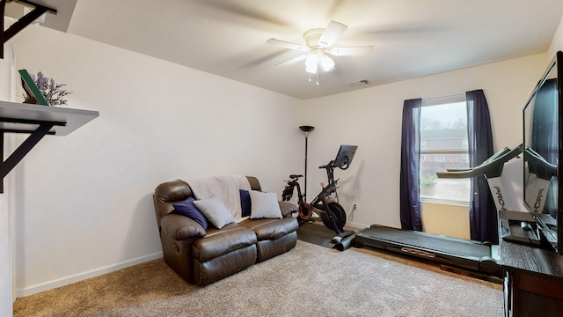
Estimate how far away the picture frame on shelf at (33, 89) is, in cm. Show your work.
Edges: (18, 70), (42, 105)
True size ≈ 17.5 cm
Apparent size = sqrt((42 - 18)^2 + (105 - 70)^2) = 42 px
Focal length ≈ 260 px
Depth = focal length * true size / apparent size = 260 * 17.5 / 42 = 108.3 cm
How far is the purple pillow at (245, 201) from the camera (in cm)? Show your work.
Edges: (244, 189), (246, 216)
True size ≈ 37.6 cm
Apparent size = sqrt((246 - 244)^2 + (216 - 189)^2) = 27 px
Depth = focal length * true size / apparent size = 260 * 37.6 / 27 = 362.1 cm
